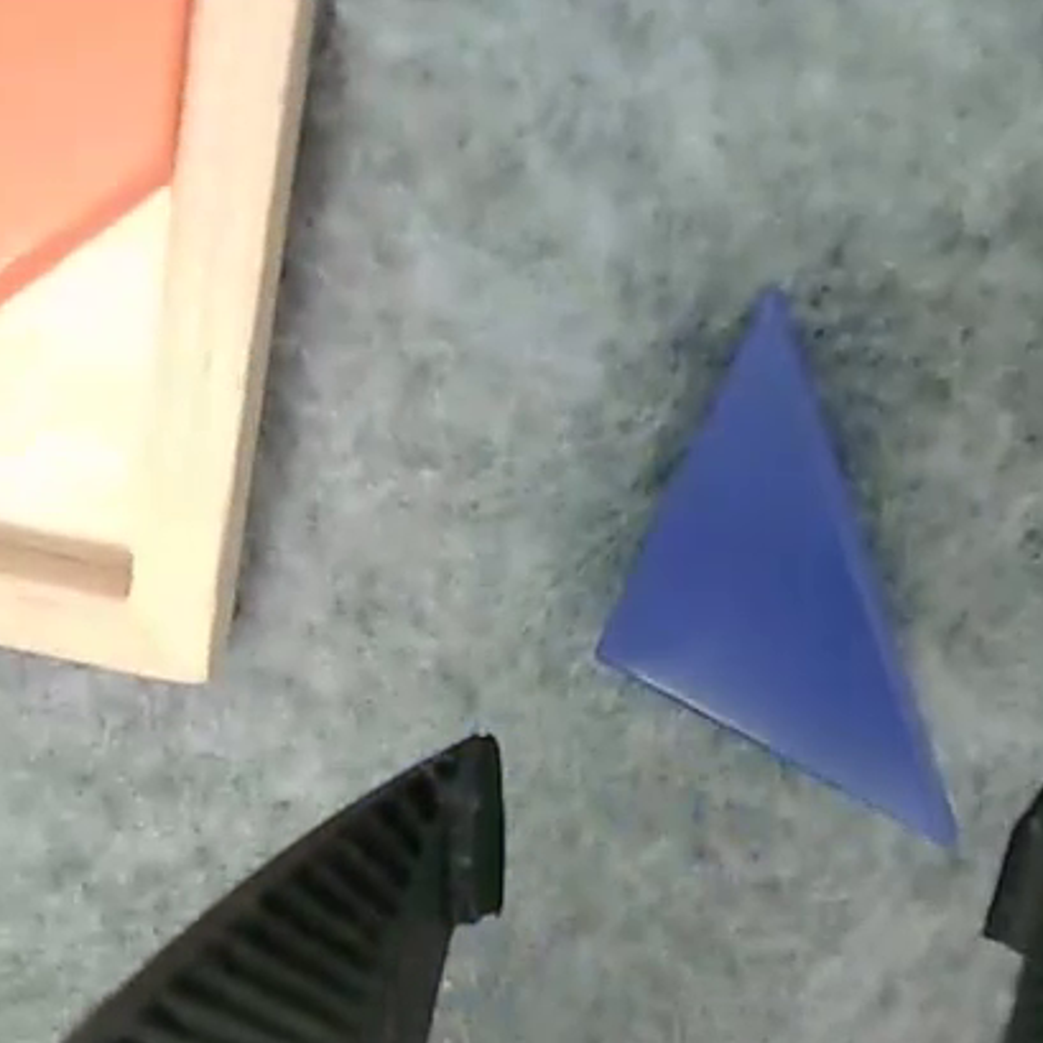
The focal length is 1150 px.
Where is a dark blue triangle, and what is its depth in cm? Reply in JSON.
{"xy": [776, 582], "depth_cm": 13.0}
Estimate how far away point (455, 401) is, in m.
0.138
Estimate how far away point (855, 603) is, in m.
0.129
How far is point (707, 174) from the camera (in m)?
0.128
